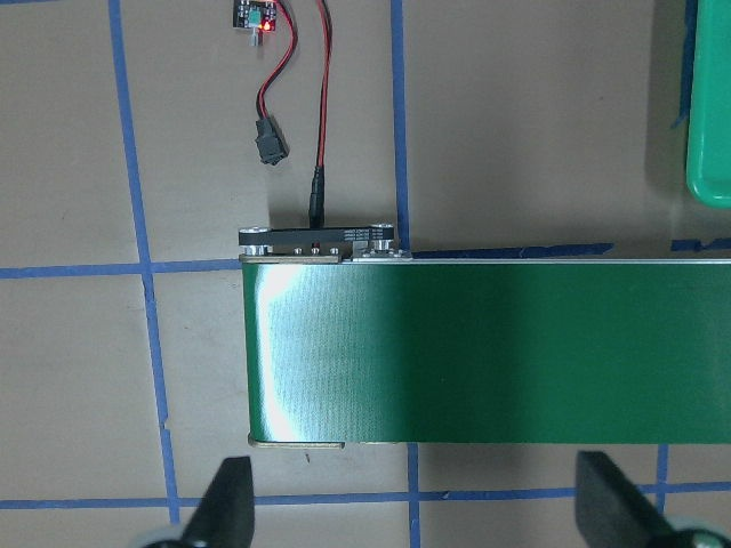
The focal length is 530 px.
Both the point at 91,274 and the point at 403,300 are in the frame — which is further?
the point at 91,274

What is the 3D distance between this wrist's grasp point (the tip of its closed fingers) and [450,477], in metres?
0.39

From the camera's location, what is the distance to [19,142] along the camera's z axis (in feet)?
1.55

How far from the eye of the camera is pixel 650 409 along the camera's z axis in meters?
0.42

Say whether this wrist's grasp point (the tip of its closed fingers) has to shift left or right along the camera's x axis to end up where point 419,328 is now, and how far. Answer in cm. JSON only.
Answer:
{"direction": "right", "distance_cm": 2.8}

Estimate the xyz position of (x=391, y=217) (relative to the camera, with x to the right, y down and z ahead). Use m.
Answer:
(0.020, -0.053, 0.476)

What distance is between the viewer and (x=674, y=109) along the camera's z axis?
45.4cm

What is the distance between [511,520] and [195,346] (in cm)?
35.3

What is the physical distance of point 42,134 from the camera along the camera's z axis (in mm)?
471

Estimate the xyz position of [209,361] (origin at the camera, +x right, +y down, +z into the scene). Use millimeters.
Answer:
(-152, 81, 505)

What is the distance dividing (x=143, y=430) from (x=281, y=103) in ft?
1.12

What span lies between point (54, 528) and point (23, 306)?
234 millimetres

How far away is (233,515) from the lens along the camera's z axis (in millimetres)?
126

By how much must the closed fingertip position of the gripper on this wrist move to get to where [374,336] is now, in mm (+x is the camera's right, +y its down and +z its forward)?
(-8, -10, 261)

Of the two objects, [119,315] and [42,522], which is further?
[42,522]

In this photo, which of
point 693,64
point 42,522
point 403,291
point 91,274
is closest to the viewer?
point 403,291

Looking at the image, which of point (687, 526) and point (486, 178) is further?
point (687, 526)

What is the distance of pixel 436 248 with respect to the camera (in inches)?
18.90

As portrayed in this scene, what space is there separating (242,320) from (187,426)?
122mm

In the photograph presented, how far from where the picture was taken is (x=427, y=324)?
41.8 cm

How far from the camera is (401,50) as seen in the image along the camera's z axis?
1.481ft

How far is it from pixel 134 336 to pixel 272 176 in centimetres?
20.2

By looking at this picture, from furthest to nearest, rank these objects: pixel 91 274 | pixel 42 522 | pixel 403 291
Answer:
pixel 42 522
pixel 91 274
pixel 403 291

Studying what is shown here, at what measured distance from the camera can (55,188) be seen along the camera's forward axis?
0.48 meters

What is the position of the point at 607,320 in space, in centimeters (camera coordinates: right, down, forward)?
(18.5, 3.4, 41.2)

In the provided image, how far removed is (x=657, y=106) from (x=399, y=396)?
331 mm

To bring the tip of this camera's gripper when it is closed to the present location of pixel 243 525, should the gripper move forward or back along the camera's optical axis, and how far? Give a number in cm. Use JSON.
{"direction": "back", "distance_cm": 2.4}
